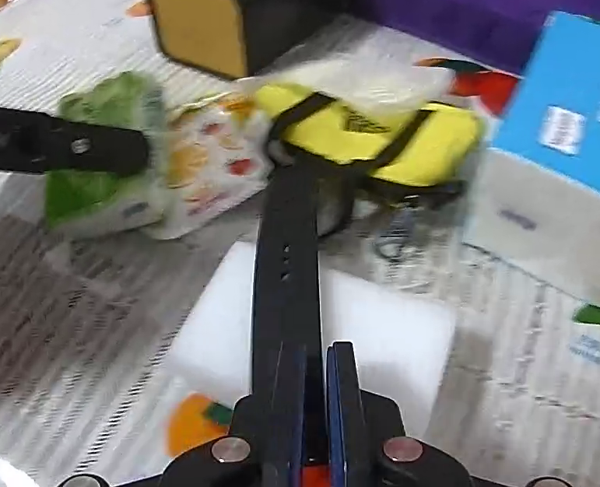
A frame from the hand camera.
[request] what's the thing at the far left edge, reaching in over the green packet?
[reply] It's a black arm-like part with a small round screw or fastener near its end.
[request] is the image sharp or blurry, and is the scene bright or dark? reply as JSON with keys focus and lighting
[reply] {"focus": "blurry", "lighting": "bright"}
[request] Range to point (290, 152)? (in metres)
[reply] 0.212 m
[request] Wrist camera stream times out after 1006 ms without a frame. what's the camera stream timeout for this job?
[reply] 1006 ms
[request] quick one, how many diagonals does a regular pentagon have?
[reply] A regular pentagon has five diagonals.
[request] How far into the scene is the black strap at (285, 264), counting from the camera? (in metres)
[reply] 0.153 m
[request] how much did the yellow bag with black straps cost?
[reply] Can't tell, the photo doesn't show what it cost.
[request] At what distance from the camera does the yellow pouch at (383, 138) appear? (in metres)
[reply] 0.215 m
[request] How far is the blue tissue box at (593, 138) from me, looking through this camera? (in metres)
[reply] 0.157 m
